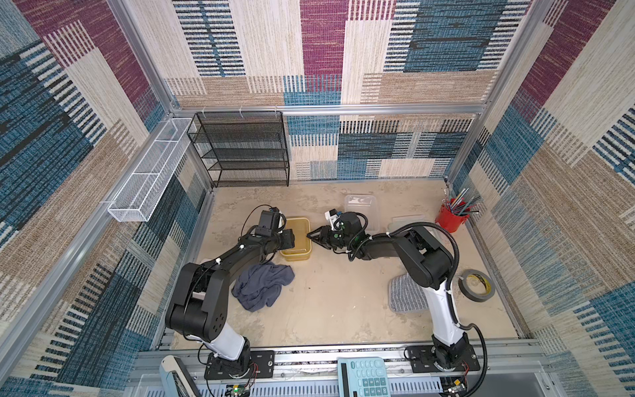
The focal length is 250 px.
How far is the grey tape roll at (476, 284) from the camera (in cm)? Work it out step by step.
Endpoints: (476, 268), (476, 300)
Actual span ≈ 11.4 cm
Span in the image = 300 − 268 = 32 px
Distance from the camera = focal length × actual span / span in the image = 250 × 11.4 / 32 = 89.1 cm
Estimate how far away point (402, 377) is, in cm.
73.2
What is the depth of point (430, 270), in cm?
56.4
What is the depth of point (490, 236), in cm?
99.1
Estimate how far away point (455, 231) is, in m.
1.041
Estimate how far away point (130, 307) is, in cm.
74.7
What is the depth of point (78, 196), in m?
0.590
